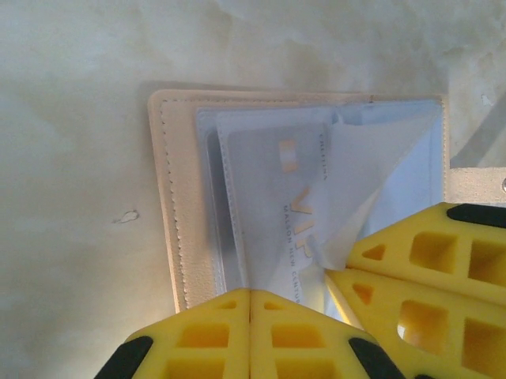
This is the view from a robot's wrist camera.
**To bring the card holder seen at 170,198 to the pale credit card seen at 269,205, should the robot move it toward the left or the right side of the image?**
Right.

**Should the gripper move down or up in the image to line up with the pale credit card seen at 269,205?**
Up.

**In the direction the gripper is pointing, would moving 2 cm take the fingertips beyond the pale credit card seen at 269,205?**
No.

